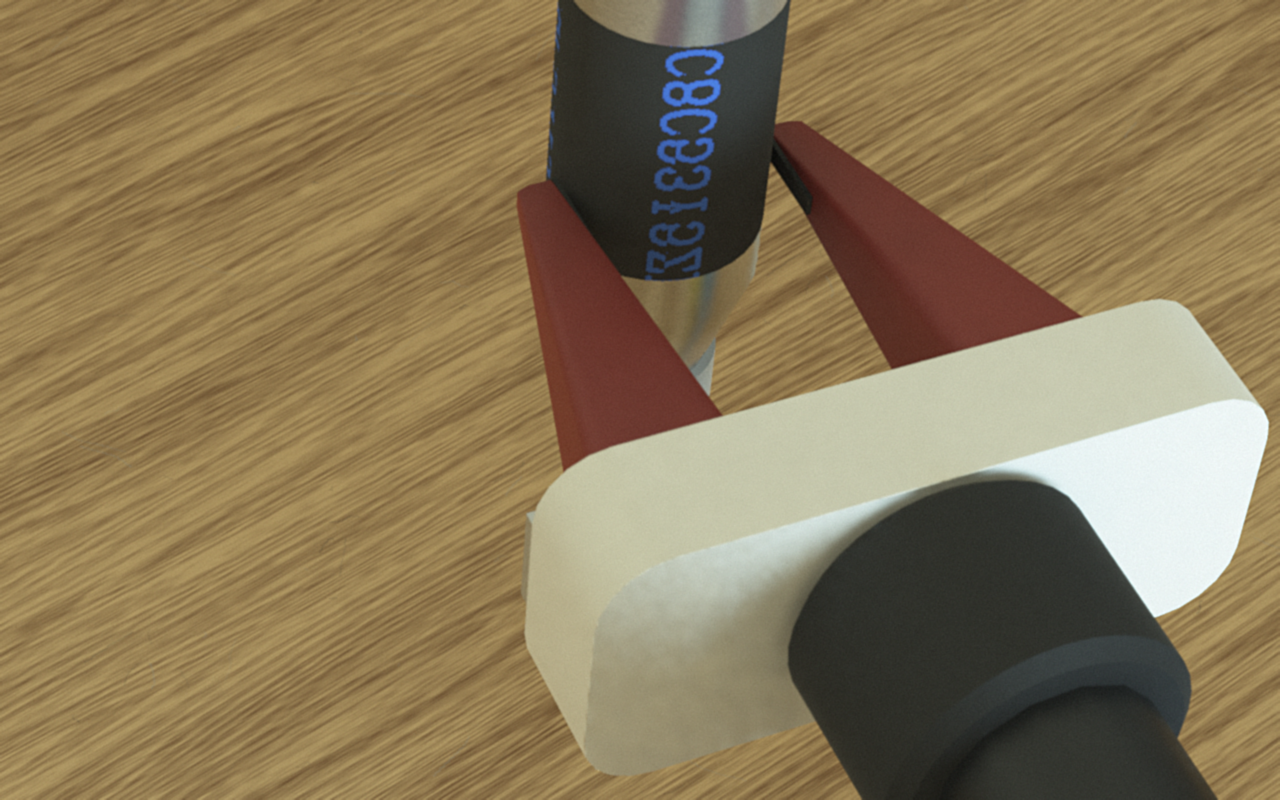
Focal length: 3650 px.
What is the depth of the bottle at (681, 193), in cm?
70.1
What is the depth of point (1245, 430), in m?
0.63
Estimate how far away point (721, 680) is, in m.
0.62
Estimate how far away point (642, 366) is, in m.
0.64
